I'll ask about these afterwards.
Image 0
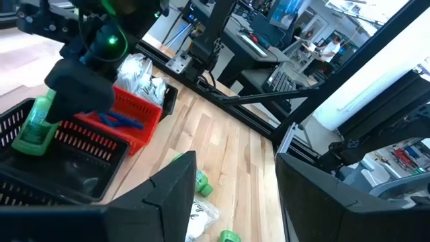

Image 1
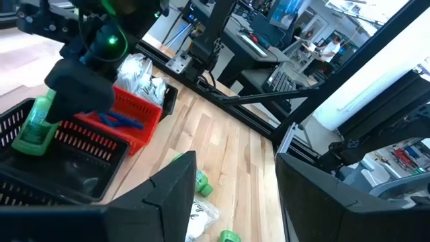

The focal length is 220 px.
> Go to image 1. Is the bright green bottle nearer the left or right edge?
Left.
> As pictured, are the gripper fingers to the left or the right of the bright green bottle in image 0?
Right.
